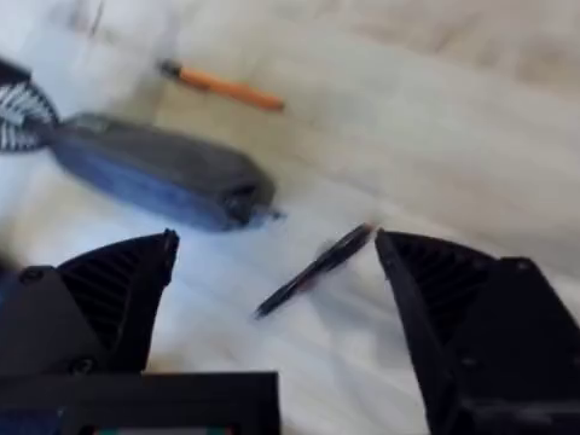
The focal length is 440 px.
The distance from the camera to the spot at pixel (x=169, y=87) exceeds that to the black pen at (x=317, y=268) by 2.4 inches.
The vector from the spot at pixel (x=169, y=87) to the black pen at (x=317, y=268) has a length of 9.7 inches.
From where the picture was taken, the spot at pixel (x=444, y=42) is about 15.4 inches away.
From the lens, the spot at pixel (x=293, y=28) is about 16.9 inches away.
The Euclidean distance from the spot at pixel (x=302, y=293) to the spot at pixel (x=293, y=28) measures 10.1 inches.
